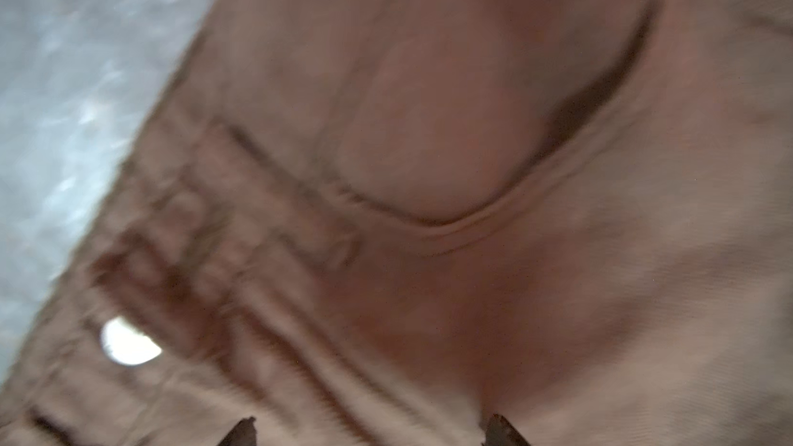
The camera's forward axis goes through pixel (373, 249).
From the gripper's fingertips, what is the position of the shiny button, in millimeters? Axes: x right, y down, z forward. (-87, -18, 23)
